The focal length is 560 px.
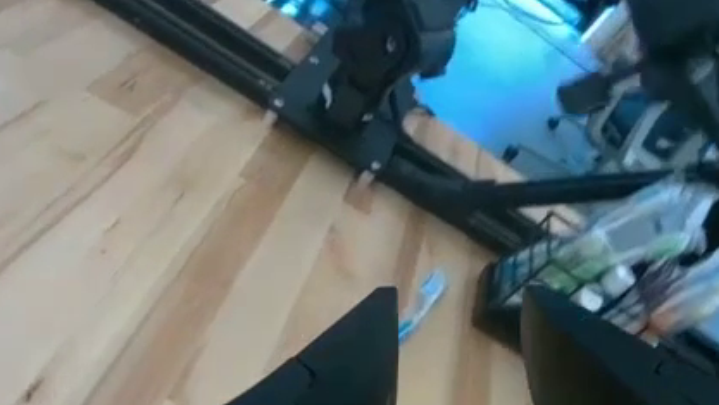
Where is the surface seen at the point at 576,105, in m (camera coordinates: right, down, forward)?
(0.153, -0.068, 0.379)

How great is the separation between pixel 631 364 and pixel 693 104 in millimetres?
347

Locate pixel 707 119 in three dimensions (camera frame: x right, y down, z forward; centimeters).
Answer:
(23.1, -5.5, 34.8)

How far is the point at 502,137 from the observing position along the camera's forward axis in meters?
2.68

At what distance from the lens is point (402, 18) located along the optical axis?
1.532 feet

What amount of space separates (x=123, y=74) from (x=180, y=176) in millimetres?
114

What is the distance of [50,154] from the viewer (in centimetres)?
39.9

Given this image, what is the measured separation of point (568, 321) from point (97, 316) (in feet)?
1.04

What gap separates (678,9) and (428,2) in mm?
206

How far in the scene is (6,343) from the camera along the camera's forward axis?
30.7 cm

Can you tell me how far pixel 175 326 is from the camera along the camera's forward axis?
0.36 metres

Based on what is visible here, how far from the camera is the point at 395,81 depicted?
1.636 ft

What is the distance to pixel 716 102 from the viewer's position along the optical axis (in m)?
0.34

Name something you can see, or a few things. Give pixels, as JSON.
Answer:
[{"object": "station", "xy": [512, 288]}]

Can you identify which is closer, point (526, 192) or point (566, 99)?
point (566, 99)

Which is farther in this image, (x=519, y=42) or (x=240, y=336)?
(x=519, y=42)

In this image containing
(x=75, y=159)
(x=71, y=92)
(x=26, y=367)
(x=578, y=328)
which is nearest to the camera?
(x=578, y=328)

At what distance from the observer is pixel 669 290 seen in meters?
0.45
